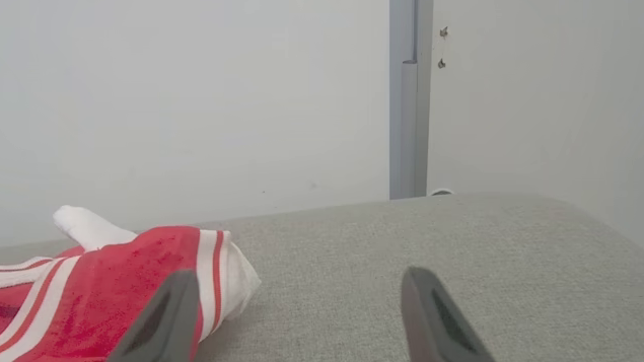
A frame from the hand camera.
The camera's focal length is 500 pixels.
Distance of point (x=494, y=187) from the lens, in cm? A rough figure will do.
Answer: I'd estimate 72 cm.
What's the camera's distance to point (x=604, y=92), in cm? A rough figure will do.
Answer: It's about 69 cm away.
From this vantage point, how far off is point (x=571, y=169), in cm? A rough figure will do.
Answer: I'd estimate 73 cm.
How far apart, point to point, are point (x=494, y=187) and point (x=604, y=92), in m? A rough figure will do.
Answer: Around 0.19 m, point to point.
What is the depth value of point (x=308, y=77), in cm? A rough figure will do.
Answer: Estimated at 61 cm.
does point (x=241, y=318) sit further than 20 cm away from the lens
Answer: yes
